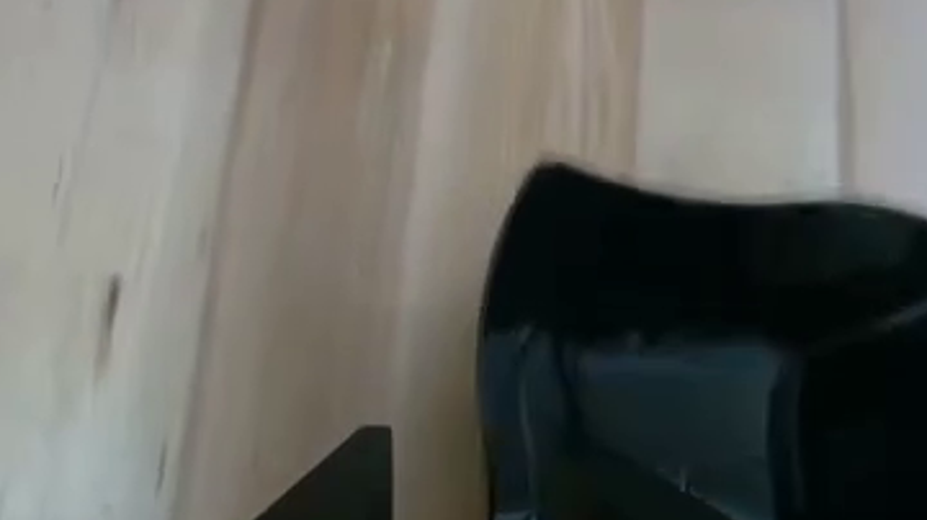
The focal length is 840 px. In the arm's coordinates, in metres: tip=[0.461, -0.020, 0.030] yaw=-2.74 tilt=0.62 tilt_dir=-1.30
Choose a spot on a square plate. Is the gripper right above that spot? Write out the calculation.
Square plate: pixel (758, 472)
Where the gripper would land: (436, 491)
Error right in the image ≈ 0.054 m
Error up in the image ≈ 0.002 m
Image right, in the arm's axes = (cos(yaw), sin(yaw)) = (cos(-2.74), sin(-2.74)) = (-0.920, -0.391)
Image up, in the arm's axes = (-sin(yaw), cos(yaw)) = (0.391, -0.920)
Move = error right × image right + error up × image up = 0.054 × (-0.920, -0.391) + 0.002 × (0.391, -0.920) = (-0.049, -0.023) m
New position = tip + move = (0.461, -0.020) + (-0.049, -0.023) = (0.412, -0.043) m
Distance to move = √((-0.049)² + (-0.023)²) = 0.054 m
Lined up (within 0.02 m)? 0.054 ≥ 0.02, so no
